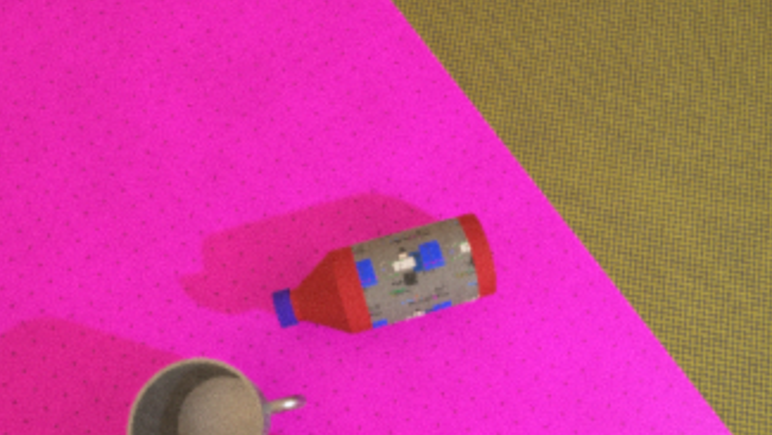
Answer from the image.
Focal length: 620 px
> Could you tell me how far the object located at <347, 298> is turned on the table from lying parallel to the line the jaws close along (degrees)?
15°
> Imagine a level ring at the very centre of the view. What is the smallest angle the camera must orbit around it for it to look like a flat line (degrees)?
74°
